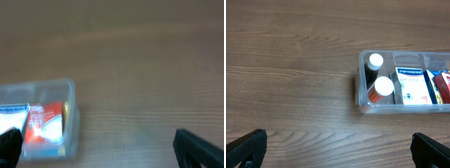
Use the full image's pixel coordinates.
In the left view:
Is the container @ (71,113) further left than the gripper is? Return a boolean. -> true
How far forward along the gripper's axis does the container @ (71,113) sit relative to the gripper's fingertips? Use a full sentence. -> Looking down the gripper's axis, the fingertips are behind the container @ (71,113) by 16.0 centimeters.
